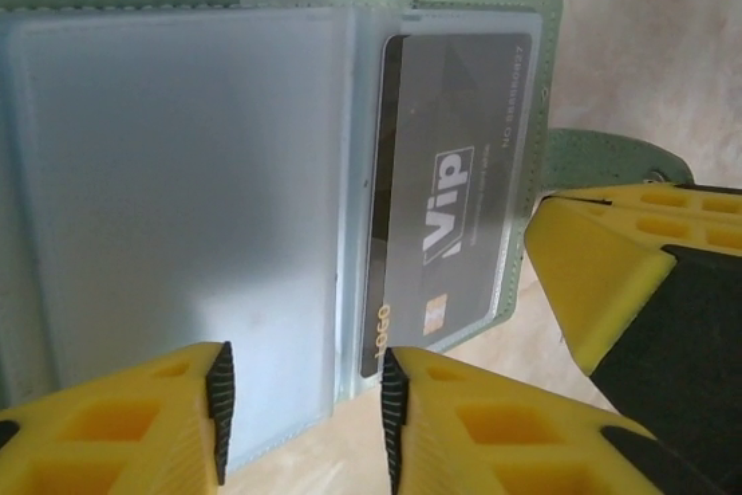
For alignment with the thin credit card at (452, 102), how should the TCP move across and up or down in its own frame, in millimetres? Right by 34 mm, then up by 32 mm.
camera to the thin credit card distance pls
Use millimetres. About 128 mm.
